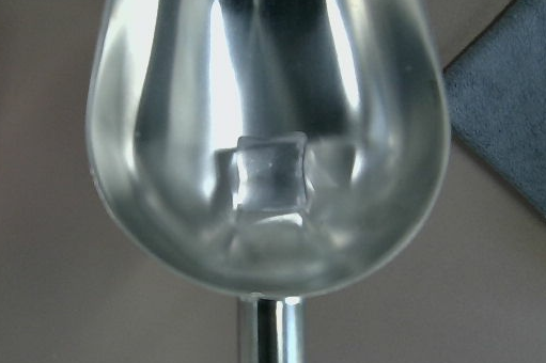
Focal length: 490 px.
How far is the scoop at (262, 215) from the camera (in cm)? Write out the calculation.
Actual size ≈ 8.7 cm
Endpoints: (112, 215), (426, 215)
Apparent size = 426 - 112 = 314 px
Depth = focal length × actual size / apparent size = 490 × 8.7 / 314 = 13.6 cm
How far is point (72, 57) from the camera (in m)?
0.346
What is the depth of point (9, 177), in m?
0.363
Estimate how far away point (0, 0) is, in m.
0.347
